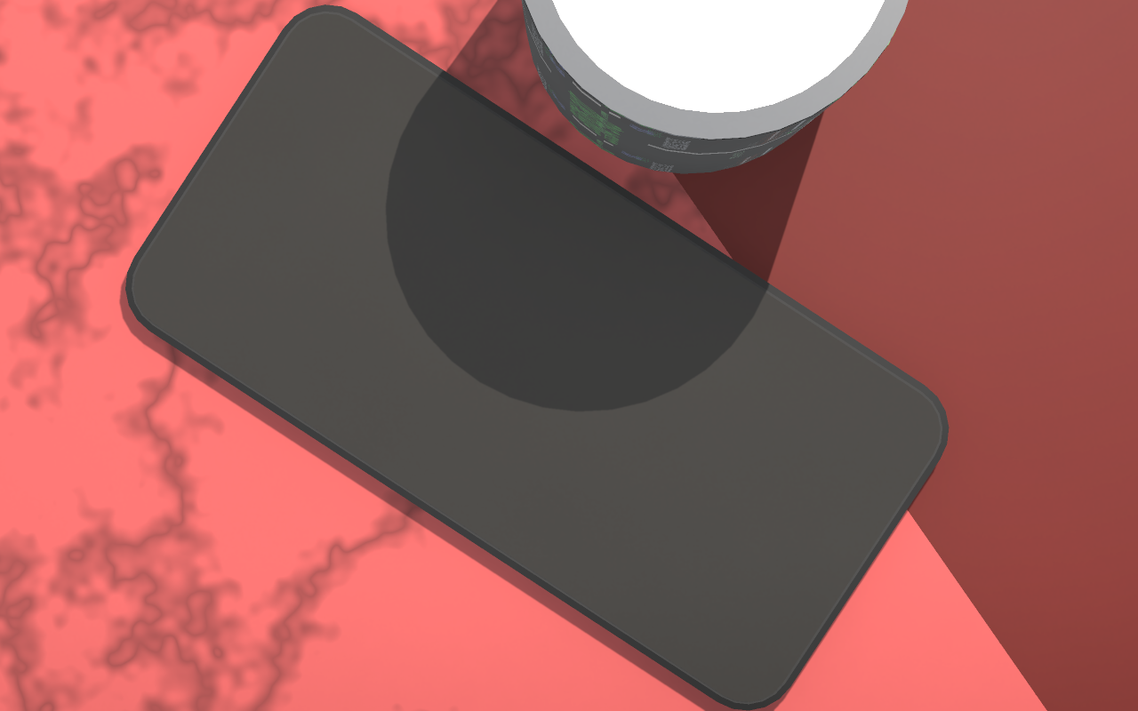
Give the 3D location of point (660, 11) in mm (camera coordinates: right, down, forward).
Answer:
(15, -56, 458)

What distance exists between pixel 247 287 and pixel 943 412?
143 millimetres

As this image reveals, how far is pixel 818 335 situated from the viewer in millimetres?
573

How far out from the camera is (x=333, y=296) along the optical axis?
1.879ft

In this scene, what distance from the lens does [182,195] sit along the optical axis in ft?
1.88

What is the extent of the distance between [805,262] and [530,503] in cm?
7.5

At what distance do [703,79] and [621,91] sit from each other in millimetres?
14

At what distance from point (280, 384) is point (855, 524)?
0.12m

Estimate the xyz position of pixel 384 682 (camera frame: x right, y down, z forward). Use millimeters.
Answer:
(-38, 67, 582)

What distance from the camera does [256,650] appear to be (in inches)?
22.92

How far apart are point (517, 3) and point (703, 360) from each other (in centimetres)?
8.2

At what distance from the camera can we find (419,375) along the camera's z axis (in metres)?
0.57

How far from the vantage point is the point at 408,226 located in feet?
1.88

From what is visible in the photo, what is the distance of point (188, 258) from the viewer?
0.57 metres

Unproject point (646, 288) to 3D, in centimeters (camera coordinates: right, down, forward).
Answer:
(1.6, -1.4, 57.3)

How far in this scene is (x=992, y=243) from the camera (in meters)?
0.58

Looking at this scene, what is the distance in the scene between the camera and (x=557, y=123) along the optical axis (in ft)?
1.90

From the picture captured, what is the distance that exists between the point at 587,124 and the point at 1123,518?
0.14 m
